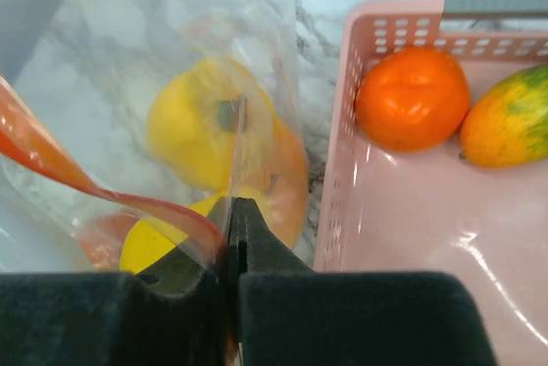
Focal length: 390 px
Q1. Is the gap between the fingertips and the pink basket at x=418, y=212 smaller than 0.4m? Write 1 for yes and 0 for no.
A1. 1

